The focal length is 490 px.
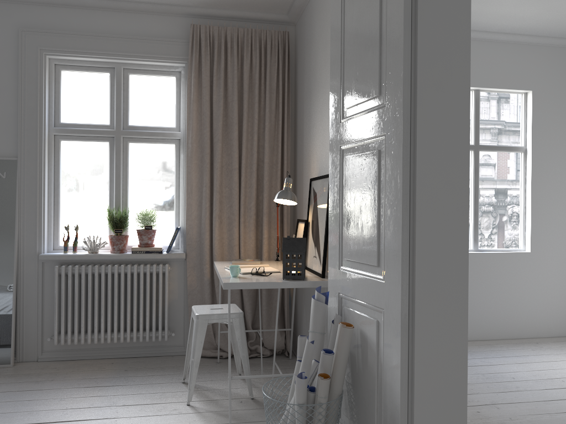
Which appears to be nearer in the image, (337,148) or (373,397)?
(373,397)

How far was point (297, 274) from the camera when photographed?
2.77 metres

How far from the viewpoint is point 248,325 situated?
153 inches

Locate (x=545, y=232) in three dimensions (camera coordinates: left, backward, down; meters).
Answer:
(-2.45, -4.58, 0.21)

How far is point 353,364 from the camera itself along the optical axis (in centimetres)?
225

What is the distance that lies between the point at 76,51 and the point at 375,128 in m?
2.77

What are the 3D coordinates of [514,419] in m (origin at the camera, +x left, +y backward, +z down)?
(-1.31, -2.76, 1.18)

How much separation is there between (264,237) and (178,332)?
1044mm

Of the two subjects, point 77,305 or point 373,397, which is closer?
point 373,397

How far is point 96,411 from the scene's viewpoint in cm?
283

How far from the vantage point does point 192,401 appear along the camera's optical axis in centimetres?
300

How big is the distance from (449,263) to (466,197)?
0.27 m

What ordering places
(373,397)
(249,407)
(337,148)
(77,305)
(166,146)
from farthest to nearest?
(166,146)
(77,305)
(249,407)
(337,148)
(373,397)

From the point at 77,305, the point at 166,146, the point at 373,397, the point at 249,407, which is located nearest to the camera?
the point at 373,397

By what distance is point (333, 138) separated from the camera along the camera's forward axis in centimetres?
246

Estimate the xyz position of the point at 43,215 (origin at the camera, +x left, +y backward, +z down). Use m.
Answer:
(1.84, -3.77, 0.04)

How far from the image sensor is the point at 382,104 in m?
2.04

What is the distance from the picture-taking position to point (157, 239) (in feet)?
13.3

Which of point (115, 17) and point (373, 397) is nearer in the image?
point (373, 397)

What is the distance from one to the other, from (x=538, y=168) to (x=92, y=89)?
157 inches

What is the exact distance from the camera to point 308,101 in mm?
3653

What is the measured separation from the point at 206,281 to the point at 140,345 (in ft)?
2.45

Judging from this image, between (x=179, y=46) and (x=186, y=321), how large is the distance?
2.21m
